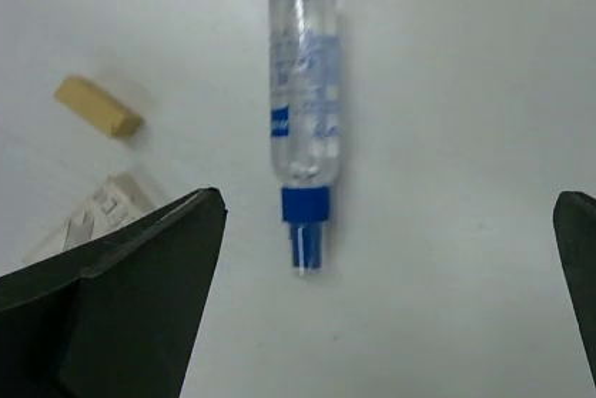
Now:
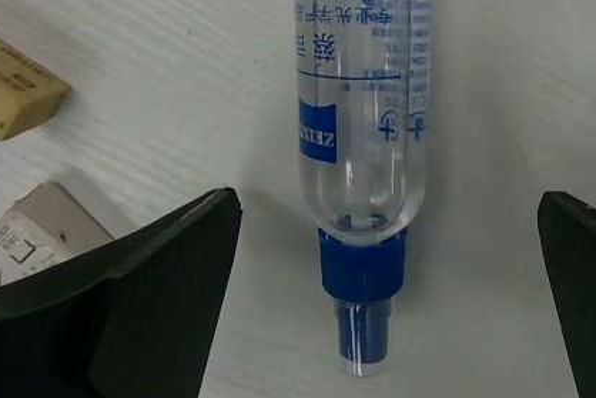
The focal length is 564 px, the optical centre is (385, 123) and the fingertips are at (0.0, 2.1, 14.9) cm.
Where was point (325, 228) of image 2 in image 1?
[284, 183]
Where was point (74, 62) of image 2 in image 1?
[146, 104]
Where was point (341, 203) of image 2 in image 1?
[292, 163]
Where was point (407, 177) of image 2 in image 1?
[328, 150]
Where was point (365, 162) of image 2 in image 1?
[304, 139]
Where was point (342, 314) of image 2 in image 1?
[294, 233]
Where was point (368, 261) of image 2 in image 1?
[308, 198]
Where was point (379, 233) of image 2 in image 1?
[314, 180]
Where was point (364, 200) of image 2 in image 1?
[304, 161]
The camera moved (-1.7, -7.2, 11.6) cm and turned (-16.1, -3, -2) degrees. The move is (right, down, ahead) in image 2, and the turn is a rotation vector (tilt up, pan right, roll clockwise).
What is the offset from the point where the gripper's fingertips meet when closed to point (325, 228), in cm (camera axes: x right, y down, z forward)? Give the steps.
In image 1: (284, 183)
Lens distortion: small
Without the rotation = (284, 183) rotated by (16.1, 3, 2) degrees = (314, 20)
Shift in y = 20 - 228 = -208 px
Pixels from centre = 20 - 123 = -103 px
Depth = (focal length · move down - pixels from centre · move ahead) / shift = (564 · (-7.2) - (-103) · 11.6) / (-208) = (-4060.8 - (-1194.8)) / (-208) = -2866 / (-208) = 13.8 cm
Right of the camera = (x - centre x) · depth / focal length = (325 - 385) · 13.8 / 564 = -1.5 cm
Down from the camera = (y - centre y) · depth / focal length = (228 - 123) · 13.8 / 564 = 2.6 cm
Offset = (right, down, depth) - fingertips = (-1.5, 2.6, 13.8) - (0.0, 2.1, 14.9) = (-1.5, 0.5, -1.1) cm
Between the fingers? yes
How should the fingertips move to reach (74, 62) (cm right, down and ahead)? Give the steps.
In image 1: (146, 104)
Lens distortion: small
Without the rotation = (146, 104) rotated by (16.1, 3, 2) degrees = (172, -67)
Shift in y = -67 - 62 = -129 px
Pixels from centre = -67 - 123 = -190 px
Depth = (focal length · move down - pixels from centre · move ahead) / shift = (564 · (-7.2) - (-190) · 11.6) / (-129) = (-4060.8 - (-2204)) / (-129) = -1856.8 / (-129) = 14.4 cm
Right of the camera = (x - centre x) · depth / focal length = (74 - 385) · 14.4 / 564 = -7.9 cm
Down from the camera = (y - centre y) · depth / focal length = (62 - 123) · 14.4 / 564 = -1.6 cm
Offset = (right, down, depth) - fingertips = (-7.9, -1.6, 14.4) - (0.0, 2.1, 14.9) = (-7.9, -3.7, -0.5) cm
Between the fingers? no
